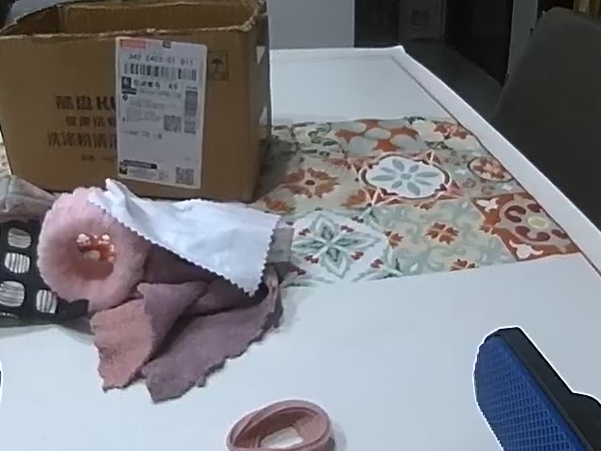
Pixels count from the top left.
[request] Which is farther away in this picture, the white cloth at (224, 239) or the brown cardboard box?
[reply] the brown cardboard box
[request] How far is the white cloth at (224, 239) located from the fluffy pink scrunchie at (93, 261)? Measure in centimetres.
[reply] around 8.5 centimeters
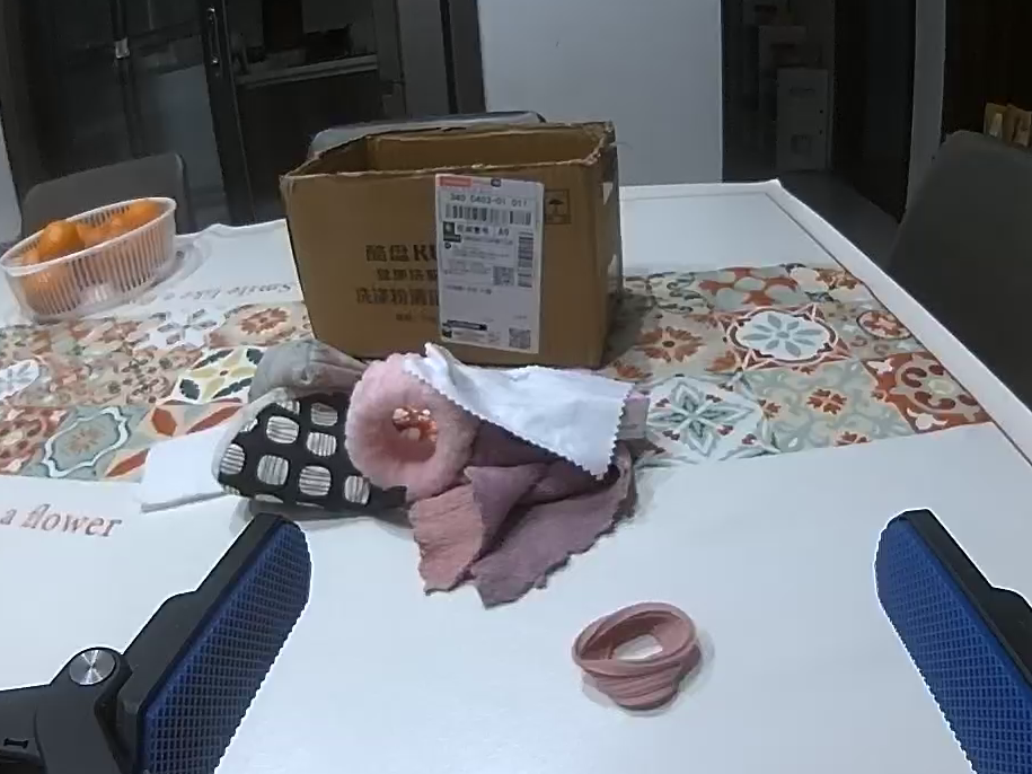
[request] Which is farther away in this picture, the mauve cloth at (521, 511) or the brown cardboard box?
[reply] the brown cardboard box
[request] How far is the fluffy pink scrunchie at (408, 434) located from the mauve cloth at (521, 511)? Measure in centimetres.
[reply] around 7.3 centimeters
